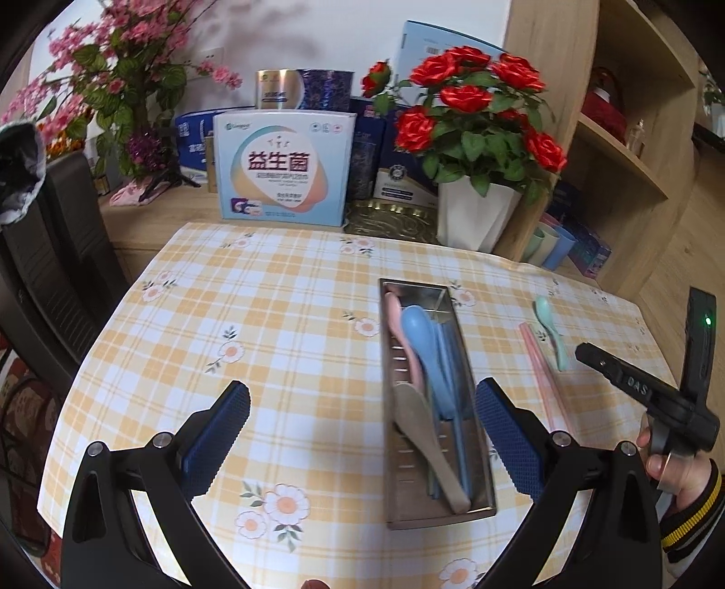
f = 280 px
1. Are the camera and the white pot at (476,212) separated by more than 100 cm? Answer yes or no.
No.
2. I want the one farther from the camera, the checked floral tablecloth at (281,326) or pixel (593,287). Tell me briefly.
It's pixel (593,287).
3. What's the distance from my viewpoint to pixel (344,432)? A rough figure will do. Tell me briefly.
About 25 cm.
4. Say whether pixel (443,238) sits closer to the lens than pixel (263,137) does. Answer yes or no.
No.
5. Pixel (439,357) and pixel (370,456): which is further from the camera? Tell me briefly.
pixel (439,357)
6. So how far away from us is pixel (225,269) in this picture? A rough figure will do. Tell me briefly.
The depth is 39 cm.
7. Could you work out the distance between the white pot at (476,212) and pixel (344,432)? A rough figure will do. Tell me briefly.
About 42 cm.
